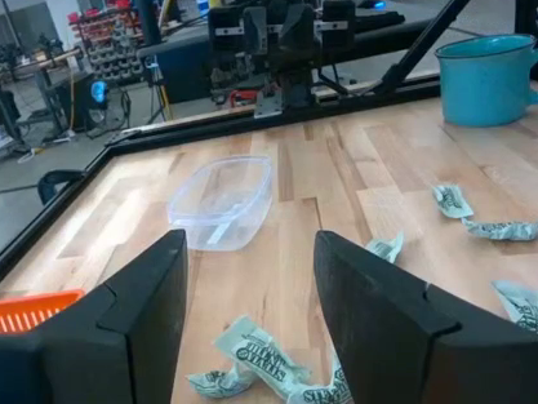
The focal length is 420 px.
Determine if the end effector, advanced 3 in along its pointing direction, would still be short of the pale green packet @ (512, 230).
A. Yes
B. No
A

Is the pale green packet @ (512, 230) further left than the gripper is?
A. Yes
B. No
B

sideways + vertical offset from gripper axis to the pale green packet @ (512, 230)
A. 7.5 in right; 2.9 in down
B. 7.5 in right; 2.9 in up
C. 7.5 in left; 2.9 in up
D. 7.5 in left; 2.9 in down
A

